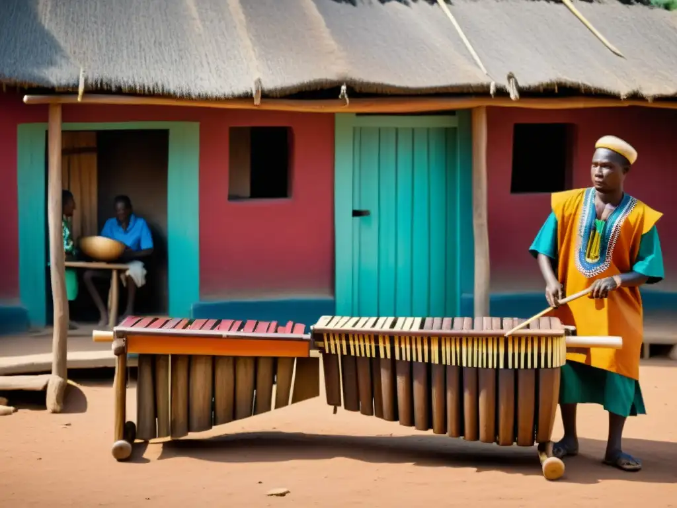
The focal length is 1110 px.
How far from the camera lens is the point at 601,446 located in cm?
693

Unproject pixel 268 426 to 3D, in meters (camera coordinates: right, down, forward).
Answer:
(-0.46, 1.14, 7.40)

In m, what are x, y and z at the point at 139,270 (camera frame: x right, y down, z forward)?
(-1.73, 0.15, 9.70)

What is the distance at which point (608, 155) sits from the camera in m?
6.11

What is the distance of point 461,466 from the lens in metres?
6.40

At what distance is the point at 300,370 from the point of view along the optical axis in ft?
21.0

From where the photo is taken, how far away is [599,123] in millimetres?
10391

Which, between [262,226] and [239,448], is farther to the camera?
[262,226]

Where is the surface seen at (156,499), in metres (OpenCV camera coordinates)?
(-0.93, 1.26, 5.72)

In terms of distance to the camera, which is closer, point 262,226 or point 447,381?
point 447,381

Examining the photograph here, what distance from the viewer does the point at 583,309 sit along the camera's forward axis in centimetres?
625

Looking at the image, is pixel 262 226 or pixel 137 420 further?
pixel 262 226

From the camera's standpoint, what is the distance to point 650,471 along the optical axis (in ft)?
20.7

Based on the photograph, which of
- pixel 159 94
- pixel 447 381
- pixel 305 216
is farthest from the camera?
pixel 305 216

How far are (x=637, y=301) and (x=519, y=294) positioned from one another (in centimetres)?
402

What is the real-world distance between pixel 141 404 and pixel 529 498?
7.40ft

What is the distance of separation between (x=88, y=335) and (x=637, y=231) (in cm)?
522

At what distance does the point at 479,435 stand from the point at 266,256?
3.98 meters

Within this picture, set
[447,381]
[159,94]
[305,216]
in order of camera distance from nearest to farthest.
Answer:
1. [447,381]
2. [159,94]
3. [305,216]

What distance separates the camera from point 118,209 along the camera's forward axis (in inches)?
392

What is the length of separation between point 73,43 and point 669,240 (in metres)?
5.83

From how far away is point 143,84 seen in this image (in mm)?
8297

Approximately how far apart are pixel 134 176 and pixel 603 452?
618 centimetres
